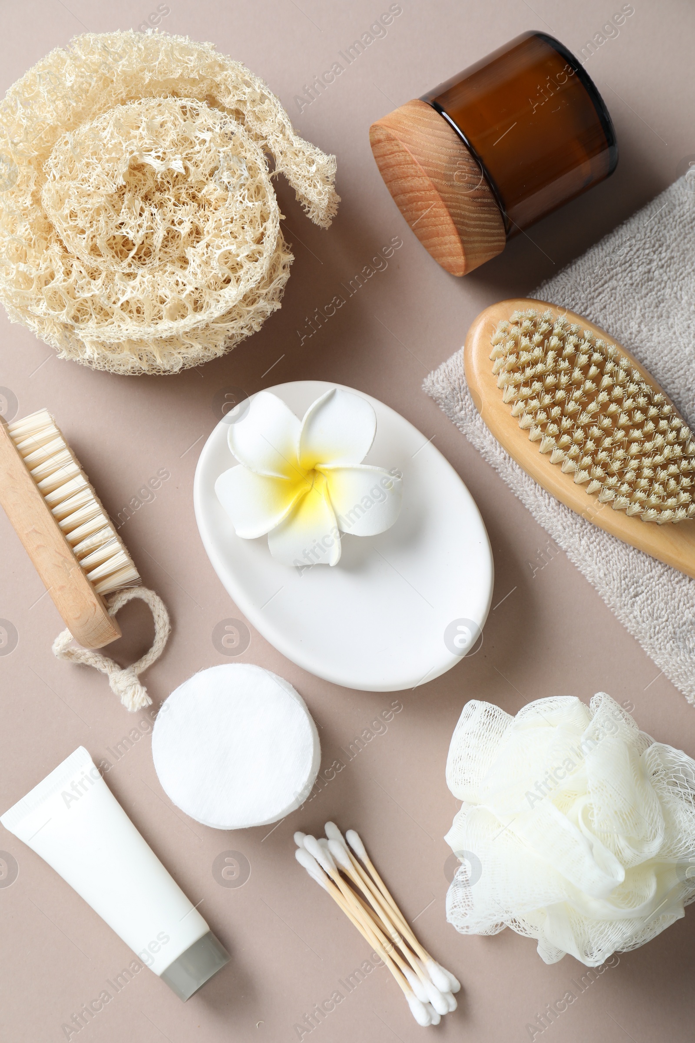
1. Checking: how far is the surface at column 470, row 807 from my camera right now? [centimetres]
25.6 cm
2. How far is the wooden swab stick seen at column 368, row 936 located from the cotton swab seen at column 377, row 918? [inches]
0.4 in
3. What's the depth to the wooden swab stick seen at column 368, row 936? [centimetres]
27.0 cm
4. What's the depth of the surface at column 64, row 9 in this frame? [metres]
0.295 m
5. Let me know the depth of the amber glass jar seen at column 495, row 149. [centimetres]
25.3 cm
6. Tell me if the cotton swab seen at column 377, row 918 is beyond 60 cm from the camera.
No
